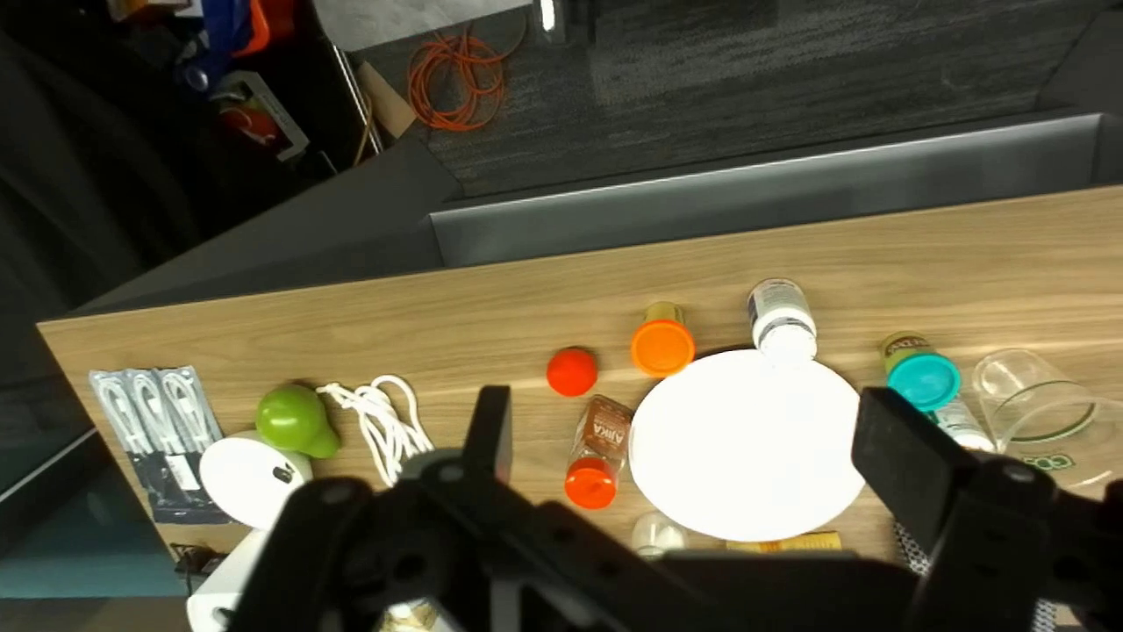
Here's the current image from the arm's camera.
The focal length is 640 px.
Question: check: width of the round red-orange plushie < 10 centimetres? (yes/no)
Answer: yes

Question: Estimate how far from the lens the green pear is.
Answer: 64.4 centimetres

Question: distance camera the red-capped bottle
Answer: 56.3 centimetres

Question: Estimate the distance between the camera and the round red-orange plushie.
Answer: 56.5 centimetres

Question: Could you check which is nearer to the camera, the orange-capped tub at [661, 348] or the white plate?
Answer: the orange-capped tub

